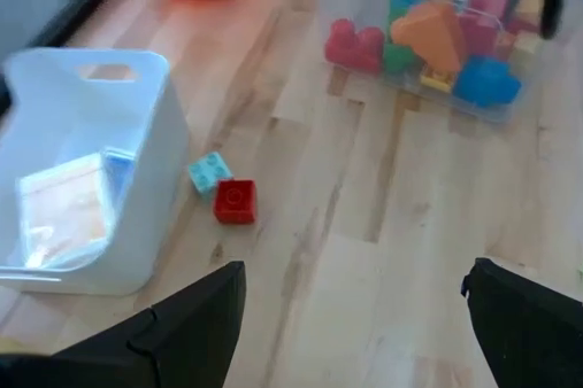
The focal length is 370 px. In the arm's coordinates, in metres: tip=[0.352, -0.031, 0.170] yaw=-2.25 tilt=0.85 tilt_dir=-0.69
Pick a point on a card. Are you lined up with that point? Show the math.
Card: at (64, 212)
Going straight down, the gripper lands at: (335, 357)
Gap right in the image ≈ -0.206 m
Gap up in the image ≈ 0.100 m
Image right, in the arm's axes = (cos(yaw), sin(yaw)) = (cos(-2.25), sin(-2.25)) = (-0.628, -0.778)
Image up, in the arm's axes = (-sin(yaw), cos(yaw)) = (0.778, -0.628)
Move = gap right * image right + gap up * image up = -0.206 * (-0.628, -0.778) + 0.100 * (0.778, -0.628) = (0.207, 0.097) m
Target = tip + move = (0.352, -0.031) + (0.207, 0.097) = (0.559, 0.066) m
Distance to move = sqrt(0.207^2 + 0.097^2) = 0.229 m
Lined up (within 0.02 m)? 0.229 >= 0.02, so no
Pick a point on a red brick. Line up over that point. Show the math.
Red brick: at (235, 201)
Going straight down, the gripper lands at: (335, 357)
Gap right in the image ≈ -0.083 m
Gap up in the image ≈ 0.123 m
Image right, in the arm's axes = (cos(yaw), sin(yaw)) = (cos(-2.25), sin(-2.25)) = (-0.628, -0.778)
Image up, in the arm's axes = (-sin(yaw), cos(yaw)) = (0.778, -0.628)
Move = gap right * image right + gap up * image up = -0.083 * (-0.628, -0.778) + 0.123 * (0.778, -0.628) = (0.148, -0.013) m
Target = tip + move = (0.352, -0.031) + (0.148, -0.013) = (0.500, -0.044) m
Distance to move = sqrt(0.148^2 + (-0.013)^2) = 0.149 m
Lined up to begin with (within 0.02 m)? 0.149 >= 0.02, so no
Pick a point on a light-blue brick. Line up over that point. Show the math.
Light-blue brick: at (208, 172)
Going straight down, the gripper lands at: (335, 357)
Gap right in the image ≈ -0.108 m
Gap up in the image ≈ 0.150 m
Image right, in the arm's axes = (cos(yaw), sin(yaw)) = (cos(-2.25), sin(-2.25)) = (-0.628, -0.778)
Image up, in the arm's axes = (-sin(yaw), cos(yaw)) = (0.778, -0.628)
Move = gap right * image right + gap up * image up = -0.108 * (-0.628, -0.778) + 0.150 * (0.778, -0.628) = (0.185, -0.010) m
Target = tip + move = (0.352, -0.031) + (0.185, -0.010) = (0.537, -0.041) m
Distance to move = sqrt(0.185^2 + (-0.010)^2) = 0.185 m
Lined up to begin with (within 0.02 m)? 0.185 >= 0.02, so no
